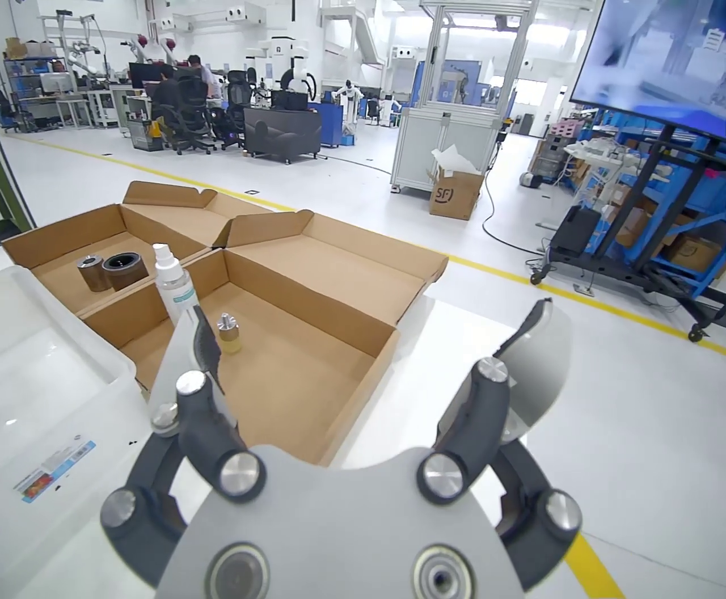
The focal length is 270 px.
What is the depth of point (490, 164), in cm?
230.1
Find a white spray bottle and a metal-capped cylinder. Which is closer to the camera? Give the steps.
White spray bottle: pixel (173, 284), depth ≈ 33.0 cm
Metal-capped cylinder: pixel (93, 274), depth ≈ 42.0 cm
Depths: 33.0 < 42.0
Closer to the camera: white spray bottle
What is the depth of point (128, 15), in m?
4.630
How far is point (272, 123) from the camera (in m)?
3.361
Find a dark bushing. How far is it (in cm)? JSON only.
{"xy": [126, 272], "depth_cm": 38.6}
